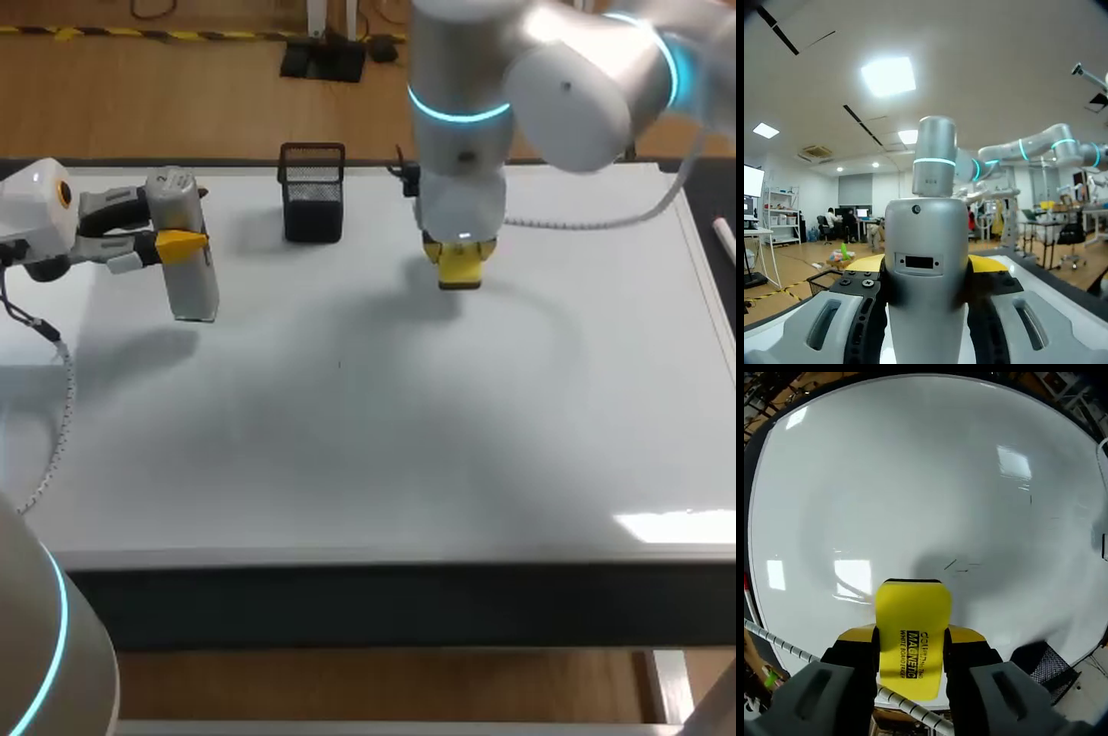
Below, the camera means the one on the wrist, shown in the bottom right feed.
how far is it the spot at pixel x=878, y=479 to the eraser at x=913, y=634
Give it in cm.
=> ~15.0 cm
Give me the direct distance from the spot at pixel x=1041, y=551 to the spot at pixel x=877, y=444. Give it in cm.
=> ~23.5 cm
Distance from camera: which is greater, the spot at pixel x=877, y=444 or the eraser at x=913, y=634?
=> The spot at pixel x=877, y=444
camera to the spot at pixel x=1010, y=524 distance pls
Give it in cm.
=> ~15.9 cm
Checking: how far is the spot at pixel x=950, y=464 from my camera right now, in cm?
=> ~15.3 cm
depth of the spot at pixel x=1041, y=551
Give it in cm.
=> ~16.3 cm
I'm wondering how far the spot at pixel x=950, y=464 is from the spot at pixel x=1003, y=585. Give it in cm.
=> ~14.5 cm
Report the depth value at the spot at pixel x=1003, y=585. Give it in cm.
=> ~16.5 cm
